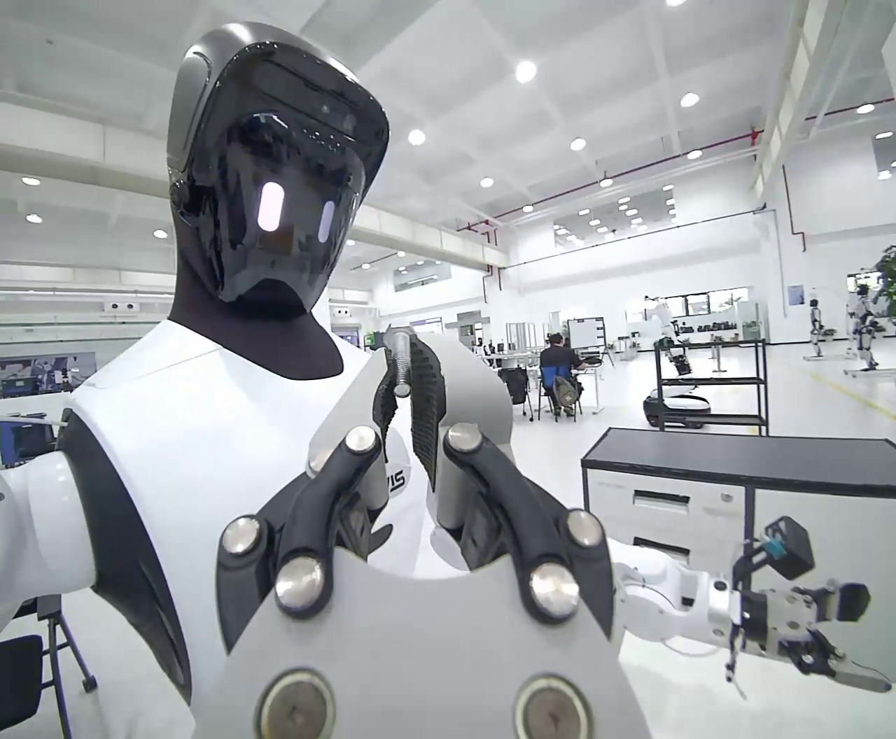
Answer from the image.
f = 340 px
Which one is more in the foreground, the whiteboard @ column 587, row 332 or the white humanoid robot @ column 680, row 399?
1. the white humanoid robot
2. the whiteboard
1
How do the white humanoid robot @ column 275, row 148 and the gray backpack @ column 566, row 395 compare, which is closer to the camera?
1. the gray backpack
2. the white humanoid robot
2
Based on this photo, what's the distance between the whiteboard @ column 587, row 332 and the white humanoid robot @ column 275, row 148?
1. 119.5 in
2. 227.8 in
2
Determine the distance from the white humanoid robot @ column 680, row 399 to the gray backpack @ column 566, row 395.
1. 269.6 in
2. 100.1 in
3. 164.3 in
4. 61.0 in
4
